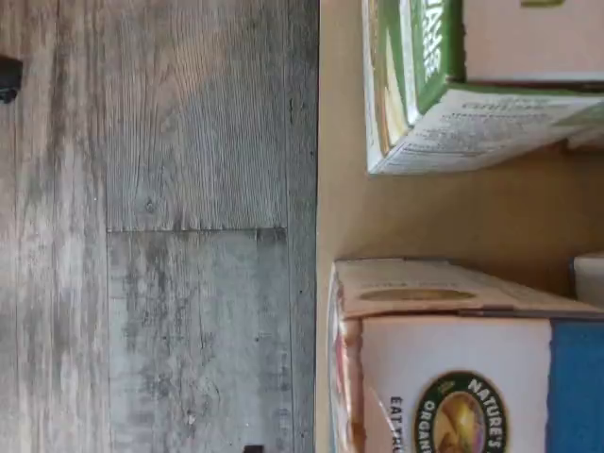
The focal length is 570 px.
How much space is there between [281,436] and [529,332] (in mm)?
315

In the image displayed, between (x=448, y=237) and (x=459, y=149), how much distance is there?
12.1 centimetres

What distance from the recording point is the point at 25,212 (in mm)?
421

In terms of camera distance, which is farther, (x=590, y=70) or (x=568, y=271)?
(x=568, y=271)

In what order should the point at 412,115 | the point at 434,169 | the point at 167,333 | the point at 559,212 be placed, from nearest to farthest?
1. the point at 412,115
2. the point at 434,169
3. the point at 559,212
4. the point at 167,333

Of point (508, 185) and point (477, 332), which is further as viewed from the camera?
point (508, 185)

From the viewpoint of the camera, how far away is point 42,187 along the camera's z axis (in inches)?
16.54

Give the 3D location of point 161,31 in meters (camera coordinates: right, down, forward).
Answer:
(-0.108, -0.149, 0.416)

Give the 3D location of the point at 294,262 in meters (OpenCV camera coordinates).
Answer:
(-0.011, 0.019, 0.409)

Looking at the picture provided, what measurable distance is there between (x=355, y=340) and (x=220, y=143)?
307mm

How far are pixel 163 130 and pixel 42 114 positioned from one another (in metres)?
0.091

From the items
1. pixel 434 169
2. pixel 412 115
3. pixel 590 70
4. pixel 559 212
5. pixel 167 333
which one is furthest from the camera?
pixel 167 333

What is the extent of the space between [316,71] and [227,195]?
110 millimetres

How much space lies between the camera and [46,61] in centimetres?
42.1

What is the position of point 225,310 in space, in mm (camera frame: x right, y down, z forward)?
(-62, 54, 412)

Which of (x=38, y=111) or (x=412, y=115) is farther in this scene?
(x=38, y=111)

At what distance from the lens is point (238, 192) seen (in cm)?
41.2

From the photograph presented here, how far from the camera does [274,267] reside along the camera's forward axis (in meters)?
0.410

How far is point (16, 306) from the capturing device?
0.421m

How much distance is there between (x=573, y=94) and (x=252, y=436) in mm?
346

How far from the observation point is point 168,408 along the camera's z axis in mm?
414

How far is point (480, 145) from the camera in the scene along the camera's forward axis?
0.662ft

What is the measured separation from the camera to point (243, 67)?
0.412 metres
